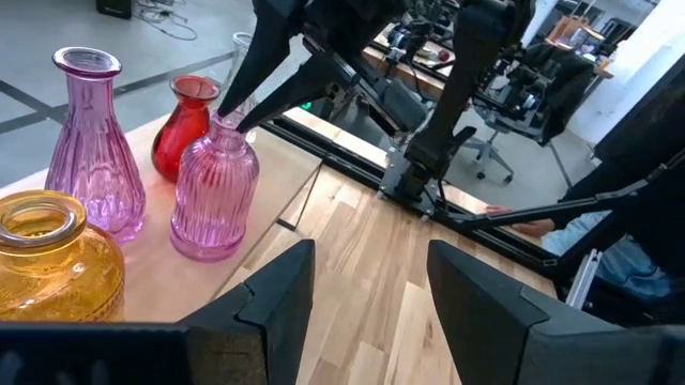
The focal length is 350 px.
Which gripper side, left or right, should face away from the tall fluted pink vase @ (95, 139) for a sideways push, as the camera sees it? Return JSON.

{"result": "right"}

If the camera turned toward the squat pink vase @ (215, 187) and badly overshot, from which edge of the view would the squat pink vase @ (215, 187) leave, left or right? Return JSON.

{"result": "right"}

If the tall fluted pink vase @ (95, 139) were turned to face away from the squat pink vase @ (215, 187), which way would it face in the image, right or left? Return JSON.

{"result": "left"}

